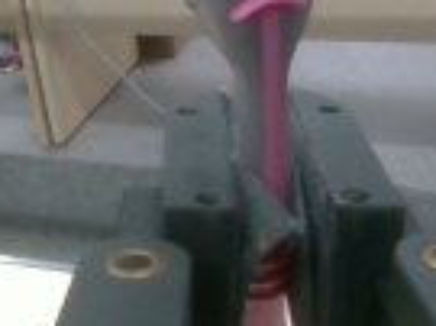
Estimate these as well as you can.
How far away does the point at (172, 46) sit from the point where this was shot in feet?
=> 7.2
What's the depth to the point at (101, 156) in feet?
=> 5.8
Give me the depth of the point at (305, 85). (Unit: feet)
=> 6.8
I'd like the distance from the camera to the point at (69, 165). (Unit: feet)
=> 5.7
How far away does the point at (285, 227) sit from the point where this was shot in feet?
=> 0.3
is the point at (305, 263) further away than 0.5 ft from cam
(yes/no)
=> no
I want to know how far the point at (395, 117) is from the camera. (Unit: feet)
=> 6.1
